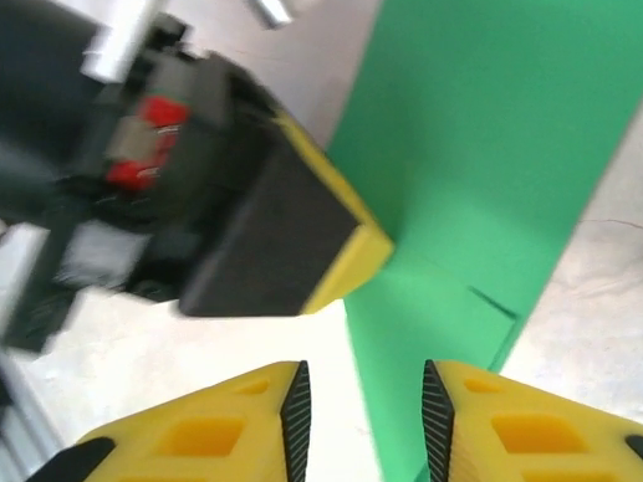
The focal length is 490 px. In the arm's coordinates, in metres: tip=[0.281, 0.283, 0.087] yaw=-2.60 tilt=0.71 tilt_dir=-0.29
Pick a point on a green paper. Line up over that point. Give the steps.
Green paper: at (509, 66)
Going straight down, the gripper lands at: (485, 316)
Gap right in the picture: about 0.011 m
Gap up in the picture: about 0.080 m
Picture right, in the arm's axes = (cos(yaw), sin(yaw)) = (cos(-2.60), sin(-2.60)) = (-0.857, -0.516)
Picture up, in the arm's axes = (-sin(yaw), cos(yaw)) = (0.516, -0.857)
Move = gap right * picture right + gap up * picture up = 0.011 * (-0.857, -0.516) + 0.080 * (0.516, -0.857) = (0.032, -0.074) m
New position = tip + move = (0.281, 0.283) + (0.032, -0.074) = (0.313, 0.209) m
Distance to move = sqrt(0.032^2 + (-0.074)^2) = 0.081 m
Lined up already (within 0.02 m)? 0.081 >= 0.02, so no
